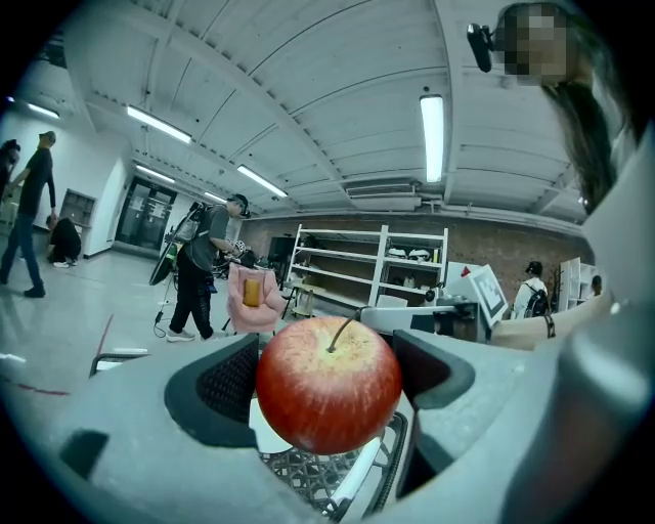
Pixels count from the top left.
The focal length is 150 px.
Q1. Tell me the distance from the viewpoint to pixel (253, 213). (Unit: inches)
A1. 246.9 inches

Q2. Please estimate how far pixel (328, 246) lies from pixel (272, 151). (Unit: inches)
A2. 97.8 inches

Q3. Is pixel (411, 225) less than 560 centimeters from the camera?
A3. yes

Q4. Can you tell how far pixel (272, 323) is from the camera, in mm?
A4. 1628 millimeters

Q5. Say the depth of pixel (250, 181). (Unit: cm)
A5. 378.8 centimeters

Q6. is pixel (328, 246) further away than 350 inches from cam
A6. no

